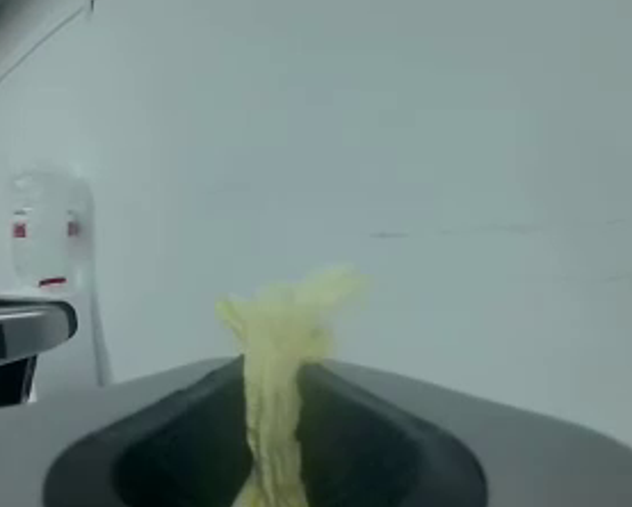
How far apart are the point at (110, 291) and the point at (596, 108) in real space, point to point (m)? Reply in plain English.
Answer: Straight line: 1.552 m.
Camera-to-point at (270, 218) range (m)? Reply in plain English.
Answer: Looks like 0.876 m.
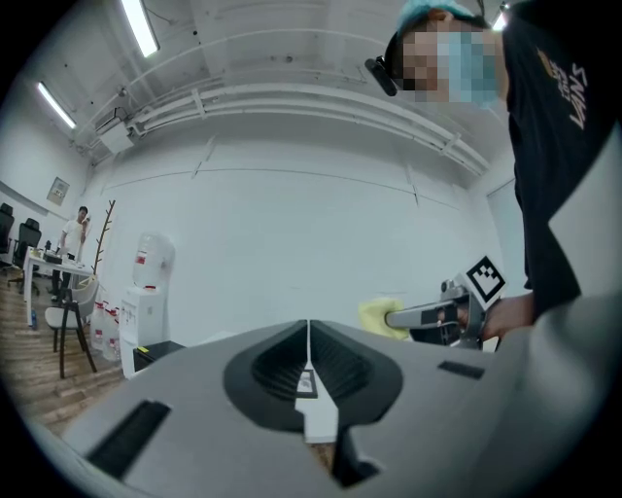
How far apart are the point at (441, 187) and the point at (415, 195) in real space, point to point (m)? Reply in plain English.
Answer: Straight line: 0.686 m.
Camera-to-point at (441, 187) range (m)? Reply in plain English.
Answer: Looks like 1.604 m.
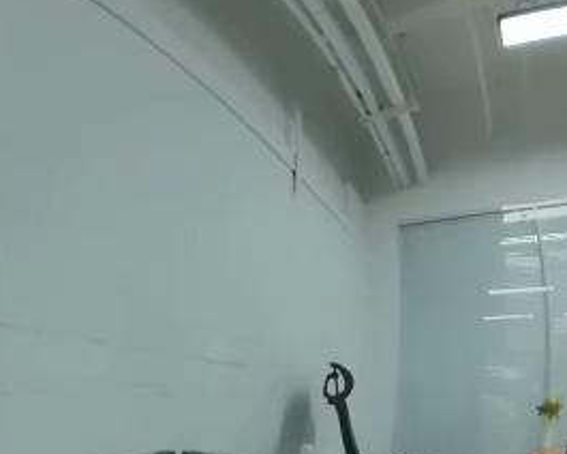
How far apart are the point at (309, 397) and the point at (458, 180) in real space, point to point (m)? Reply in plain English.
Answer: Straight line: 2.264 m.
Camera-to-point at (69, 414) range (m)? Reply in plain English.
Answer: Looks like 0.571 m.
